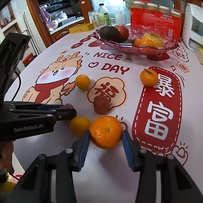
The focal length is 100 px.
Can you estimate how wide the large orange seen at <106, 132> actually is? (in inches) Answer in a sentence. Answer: The span of the large orange seen at <106, 132> from edge to edge is 1.6 inches.
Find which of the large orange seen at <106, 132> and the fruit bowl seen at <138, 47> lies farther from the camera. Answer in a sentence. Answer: In this photo, of the large orange seen at <106, 132> and the fruit bowl seen at <138, 47>, the more distant one is the fruit bowl.
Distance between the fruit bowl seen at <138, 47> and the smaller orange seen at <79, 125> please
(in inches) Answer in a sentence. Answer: As the crow flies, the fruit bowl seen at <138, 47> to the smaller orange seen at <79, 125> is 7.3 inches.
